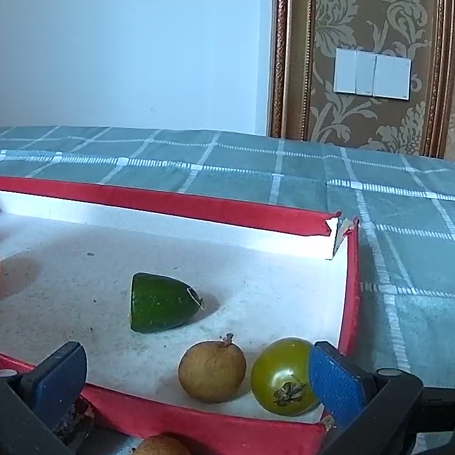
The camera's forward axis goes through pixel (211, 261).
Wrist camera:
Output the position of the green chunk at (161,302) relative to the camera: x, y, z in millimetres, axes x right, y up, z backward.
Answer:
(-19, -30, -227)
